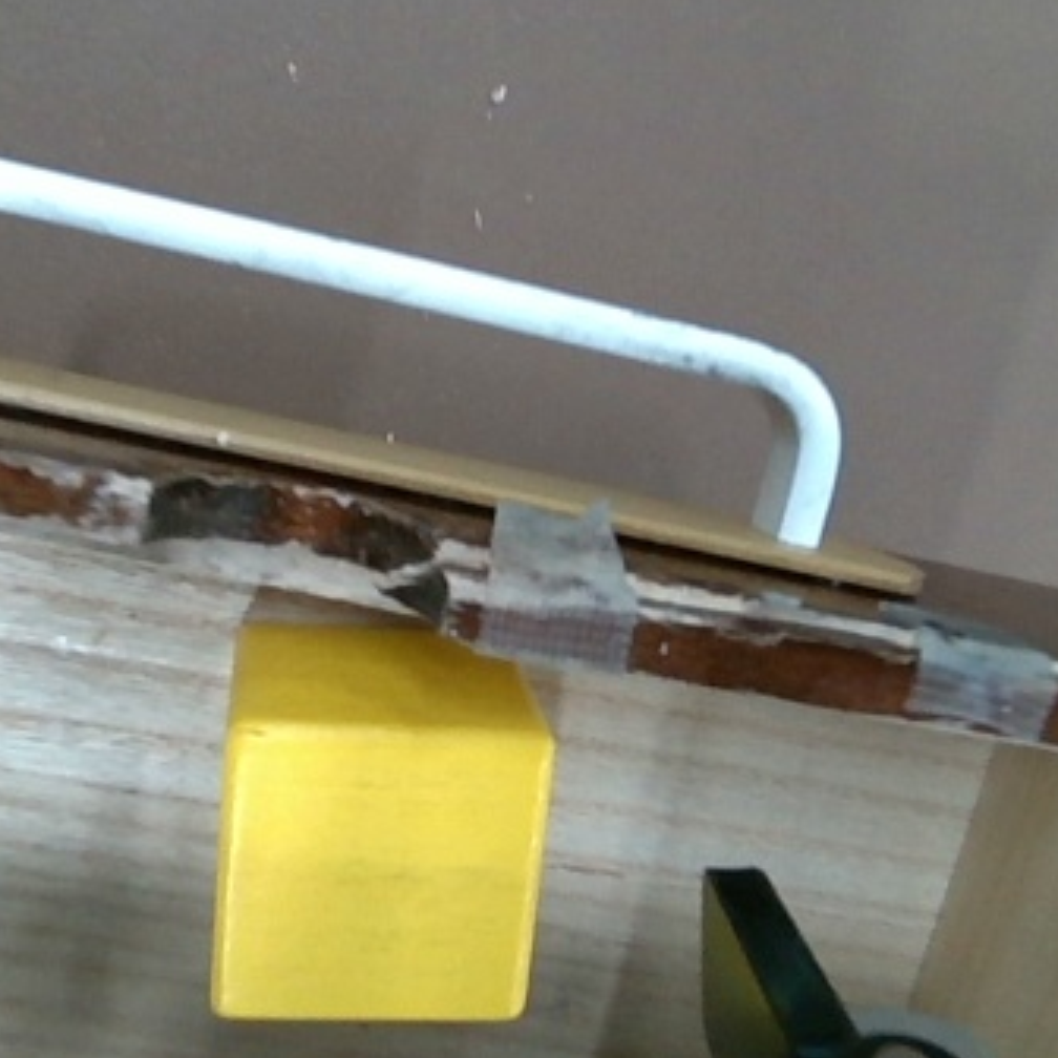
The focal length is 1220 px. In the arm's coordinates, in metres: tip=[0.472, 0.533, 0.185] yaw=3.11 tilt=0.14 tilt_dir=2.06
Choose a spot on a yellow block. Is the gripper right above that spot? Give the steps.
Yellow block: pixel (379, 817)
Going straight down, the gripper lands at: (344, 839)
Offset right in the picture ≈ 0.006 m
Offset up in the picture ≈ 0.003 m
Picture right, in the arm's axes = (cos(yaw), sin(yaw)) = (cos(3.11), sin(3.11)) = (-1.000, 0.032)
Picture up, in the arm's axes = (-sin(yaw), cos(yaw)) = (-0.032, -1.000)
Move = offset right × picture right + offset up × picture up = 0.006 × (-1.000, 0.032) + 0.003 × (-0.032, -1.000) = (-0.006, -0.003) m
Target = tip + move = (0.472, 0.533) + (-0.006, -0.003) = (0.466, 0.530) m
Distance to move = √((-0.006)² + (-0.003)²) = 0.007 m
Lined up (within 0.02 m)? 0.007 < 0.02, so yes
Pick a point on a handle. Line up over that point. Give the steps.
Handle: pixel (325, 259)
Going straight down, the gripper lands at: (344, 839)
Offset right in the picture ≈ 0.000 m
Offset up in the picture ≈ 0.082 m
Picture right, in the arm's axes = (cos(yaw), sin(yaw)) = (cos(3.11), sin(3.11)) = (-1.000, 0.032)
Picture up, in the arm's axes = (-sin(yaw), cos(yaw)) = (-0.032, -1.000)
Move = offset right × picture right + offset up × picture up = 0.000 × (-1.000, 0.032) + 0.082 × (-0.032, -1.000) = (-0.003, -0.082) m
Target = tip + move = (0.472, 0.533) + (-0.003, -0.082) = (0.469, 0.451) m
Distance to move = √((-0.003)² + (-0.082)²) = 0.082 m
Already lined up (within 0.02 m)? 0.082 ≥ 0.02, so no
